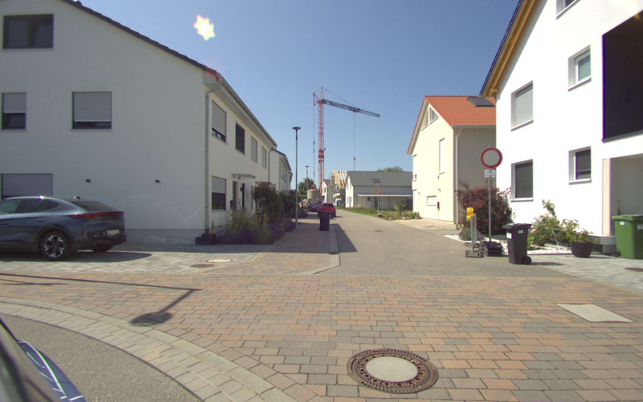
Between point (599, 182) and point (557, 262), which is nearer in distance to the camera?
point (557, 262)

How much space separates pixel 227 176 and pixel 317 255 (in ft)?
22.9

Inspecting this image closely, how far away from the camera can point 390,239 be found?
14.2m

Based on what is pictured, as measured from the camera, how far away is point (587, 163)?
1008 cm

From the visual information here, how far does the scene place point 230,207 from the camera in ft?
50.0

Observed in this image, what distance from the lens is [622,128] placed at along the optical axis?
9272 millimetres

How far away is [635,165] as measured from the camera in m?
9.28

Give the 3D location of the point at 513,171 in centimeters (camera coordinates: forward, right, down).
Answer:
(1400, 788, -116)

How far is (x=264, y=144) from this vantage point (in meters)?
23.8

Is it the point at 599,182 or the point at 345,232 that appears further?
the point at 345,232

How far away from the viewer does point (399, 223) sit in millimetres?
24379

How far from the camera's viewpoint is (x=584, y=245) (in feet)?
28.3

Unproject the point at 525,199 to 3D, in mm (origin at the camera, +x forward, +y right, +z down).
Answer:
(12967, 7769, -46)

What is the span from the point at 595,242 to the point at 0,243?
1475cm

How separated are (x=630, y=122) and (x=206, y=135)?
12.8 metres

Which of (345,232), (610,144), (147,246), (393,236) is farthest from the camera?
(345,232)

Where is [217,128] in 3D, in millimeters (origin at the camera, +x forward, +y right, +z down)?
(13819, -4285, -2899)

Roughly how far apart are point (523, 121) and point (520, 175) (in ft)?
6.82

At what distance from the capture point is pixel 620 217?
8746 mm

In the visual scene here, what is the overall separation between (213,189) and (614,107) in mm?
13017

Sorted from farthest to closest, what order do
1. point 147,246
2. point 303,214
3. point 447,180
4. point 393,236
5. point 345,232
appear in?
1. point 303,214
2. point 447,180
3. point 345,232
4. point 393,236
5. point 147,246

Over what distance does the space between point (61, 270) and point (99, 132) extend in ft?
21.9

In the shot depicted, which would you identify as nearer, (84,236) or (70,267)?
(70,267)
